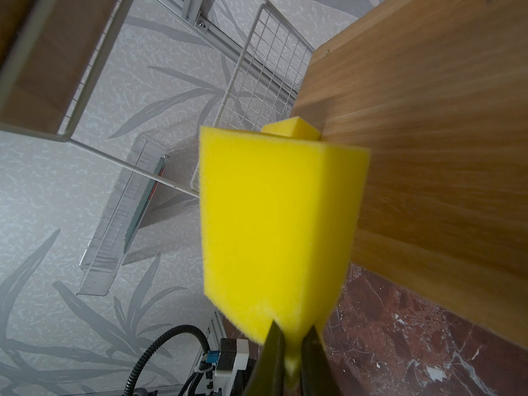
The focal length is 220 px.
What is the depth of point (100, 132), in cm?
53.6
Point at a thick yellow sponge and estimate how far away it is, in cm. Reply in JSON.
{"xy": [281, 187], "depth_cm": 7.4}
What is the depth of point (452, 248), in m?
0.09
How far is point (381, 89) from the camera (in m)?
0.15
